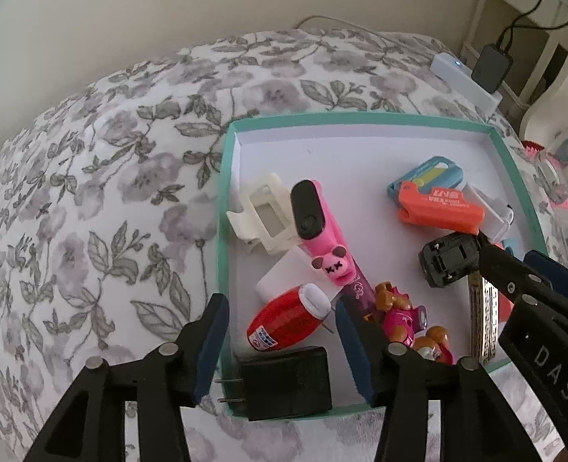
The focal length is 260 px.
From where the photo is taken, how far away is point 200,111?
0.270m

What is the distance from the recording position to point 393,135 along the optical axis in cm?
23.3

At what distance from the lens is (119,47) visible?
0.327 metres

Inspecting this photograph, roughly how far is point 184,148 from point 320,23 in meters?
0.343

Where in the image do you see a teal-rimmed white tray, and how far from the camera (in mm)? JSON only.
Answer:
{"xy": [224, 196], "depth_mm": 193}

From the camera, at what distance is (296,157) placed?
9.06 inches

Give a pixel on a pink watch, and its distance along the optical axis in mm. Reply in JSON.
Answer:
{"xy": [323, 239], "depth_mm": 134}

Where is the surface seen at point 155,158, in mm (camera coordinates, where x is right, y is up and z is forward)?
(-139, 79, 248)

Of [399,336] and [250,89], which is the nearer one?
[399,336]

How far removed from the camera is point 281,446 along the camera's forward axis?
0.140 meters

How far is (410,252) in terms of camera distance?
189 mm

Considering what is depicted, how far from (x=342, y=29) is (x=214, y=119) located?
302 mm

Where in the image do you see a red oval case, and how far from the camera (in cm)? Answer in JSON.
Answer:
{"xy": [285, 323], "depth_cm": 12.9}

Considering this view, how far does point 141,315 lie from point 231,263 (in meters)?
0.093

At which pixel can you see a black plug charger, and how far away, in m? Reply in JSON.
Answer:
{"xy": [285, 382], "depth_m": 0.128}

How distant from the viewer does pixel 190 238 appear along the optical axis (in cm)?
20.9

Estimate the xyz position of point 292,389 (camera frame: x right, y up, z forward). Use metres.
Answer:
(0.005, -0.090, 0.127)

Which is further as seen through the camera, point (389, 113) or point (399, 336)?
point (389, 113)

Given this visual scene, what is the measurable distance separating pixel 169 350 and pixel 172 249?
0.148 metres

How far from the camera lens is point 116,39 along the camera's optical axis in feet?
1.016

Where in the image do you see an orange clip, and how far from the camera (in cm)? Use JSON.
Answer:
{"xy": [441, 205], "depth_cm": 16.3}

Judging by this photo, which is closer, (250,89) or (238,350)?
(238,350)
